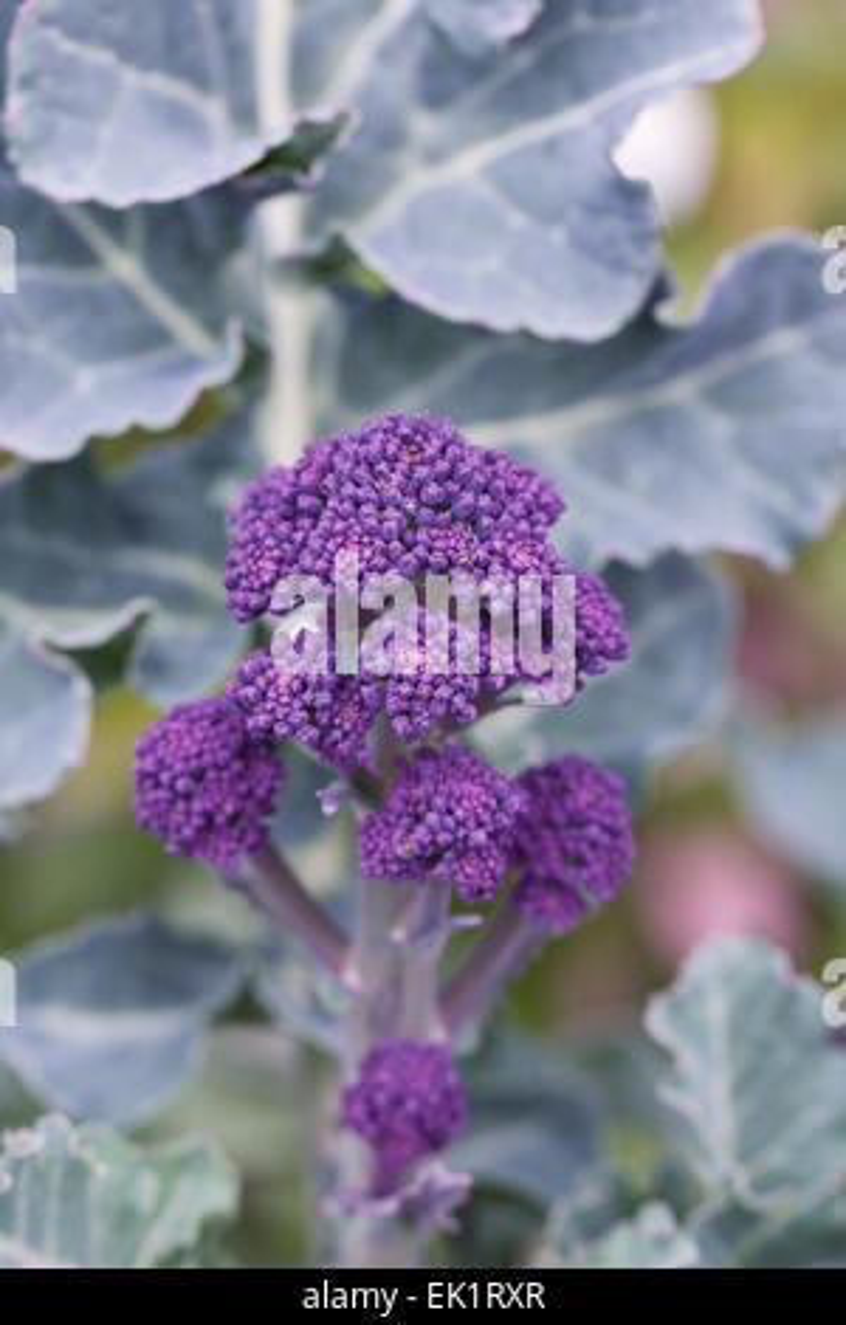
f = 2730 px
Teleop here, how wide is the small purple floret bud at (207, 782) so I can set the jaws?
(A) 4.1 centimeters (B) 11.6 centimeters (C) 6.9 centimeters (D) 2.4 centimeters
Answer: D
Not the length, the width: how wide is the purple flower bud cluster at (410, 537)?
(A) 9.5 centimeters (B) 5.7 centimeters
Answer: B
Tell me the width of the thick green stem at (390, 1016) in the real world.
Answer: 1.7 centimeters
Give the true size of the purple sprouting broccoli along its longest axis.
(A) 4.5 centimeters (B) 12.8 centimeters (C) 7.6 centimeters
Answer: B
